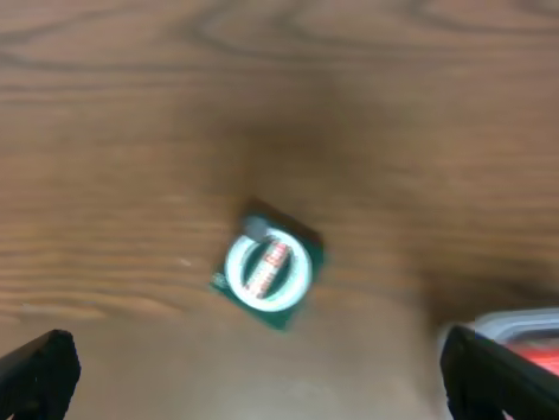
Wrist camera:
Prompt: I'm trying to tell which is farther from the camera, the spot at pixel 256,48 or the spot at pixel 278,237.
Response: The spot at pixel 256,48

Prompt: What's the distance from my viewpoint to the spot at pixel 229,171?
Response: 313 mm

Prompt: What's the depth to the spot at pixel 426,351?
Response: 277 mm

